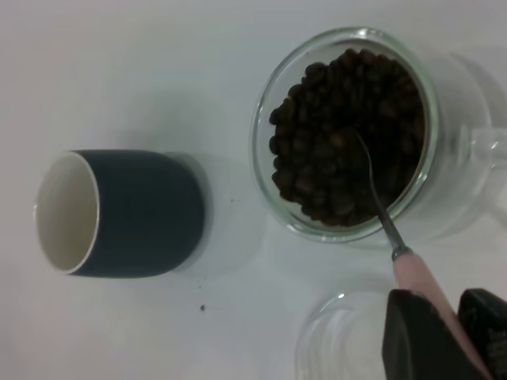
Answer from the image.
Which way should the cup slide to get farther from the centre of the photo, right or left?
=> left
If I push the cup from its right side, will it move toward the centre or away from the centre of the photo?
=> away from the centre
